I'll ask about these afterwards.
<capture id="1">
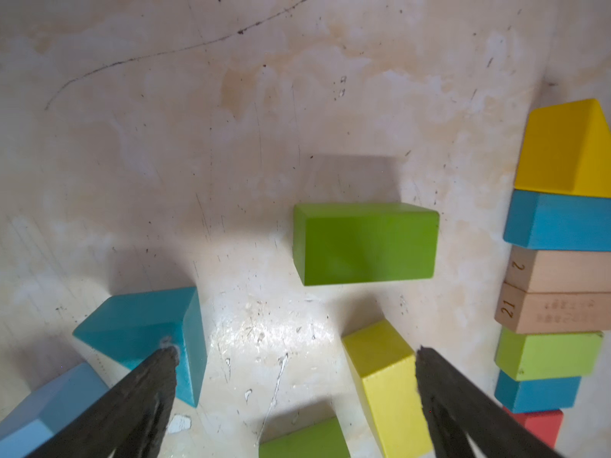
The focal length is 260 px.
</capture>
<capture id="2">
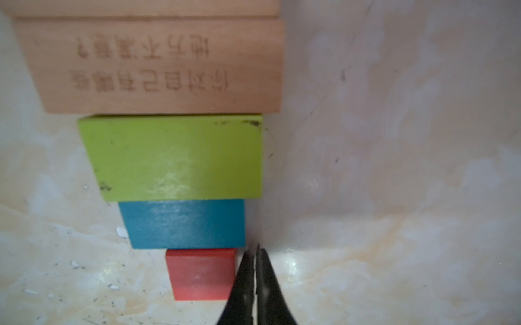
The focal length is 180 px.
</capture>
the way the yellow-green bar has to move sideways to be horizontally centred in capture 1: left.
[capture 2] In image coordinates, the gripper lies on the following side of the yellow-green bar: right.
